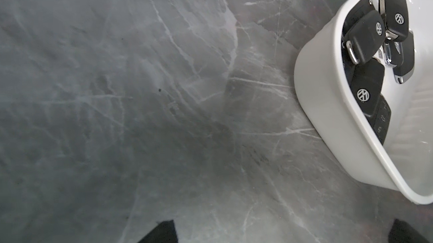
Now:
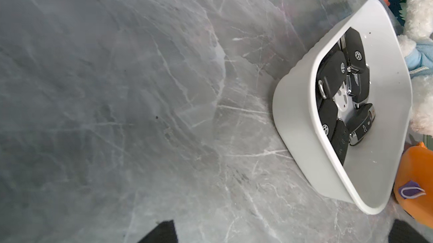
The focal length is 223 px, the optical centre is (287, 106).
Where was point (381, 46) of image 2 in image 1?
[428, 5]
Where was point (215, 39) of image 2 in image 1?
[223, 3]
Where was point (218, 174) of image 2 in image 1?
[233, 154]
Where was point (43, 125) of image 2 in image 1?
[35, 97]
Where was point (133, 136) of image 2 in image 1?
[134, 110]
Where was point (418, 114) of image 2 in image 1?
out of view
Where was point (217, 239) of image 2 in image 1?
[234, 226]
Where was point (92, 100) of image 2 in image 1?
[88, 71]
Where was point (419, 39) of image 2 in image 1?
out of view
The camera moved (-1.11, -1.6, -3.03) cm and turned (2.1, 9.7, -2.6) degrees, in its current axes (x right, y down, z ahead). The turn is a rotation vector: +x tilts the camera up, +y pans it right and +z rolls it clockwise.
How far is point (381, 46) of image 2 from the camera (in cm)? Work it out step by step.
In image 1: (428, 5)
Lens distortion: small, but non-square pixels can throw off triangulation
Depth by eye ≈ 34.2 cm
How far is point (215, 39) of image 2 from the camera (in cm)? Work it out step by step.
In image 1: (223, 3)
Lens distortion: small, but non-square pixels can throw off triangulation
Depth by eye ≈ 19.5 cm
